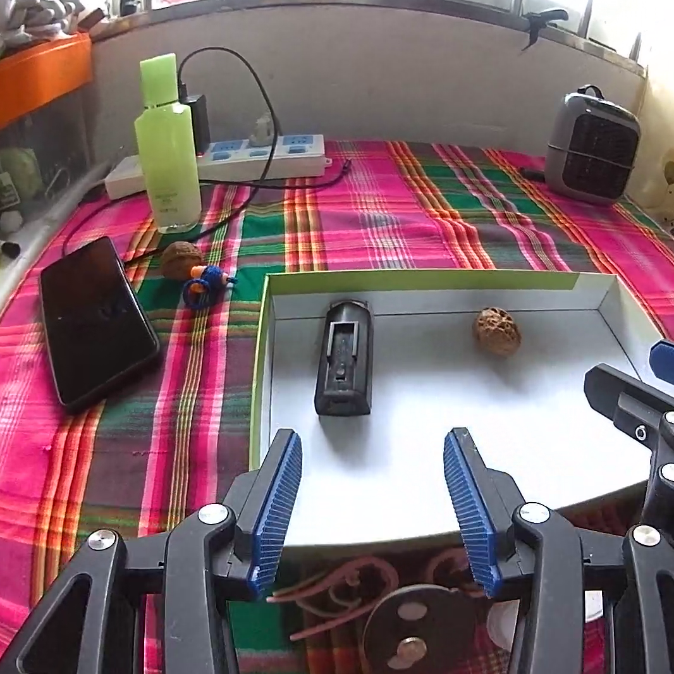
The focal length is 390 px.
Operator: From the point of view of a person staring straight into this camera, is the walnut toward their right or left?
Robot: left
Operator: If the black phone slid steadily leftward across the picture while the round metal disc stayed put, would their side-to-side gap shrink at first?
Robot: no
Operator: Looking at a see-through print of this image from the printed side, is the green bottle at 167,150 to the right or left of the round metal disc?
Robot: left
Operator: Would the walnut need a longer hook than the power strip to pull it in to the camera?
Robot: no
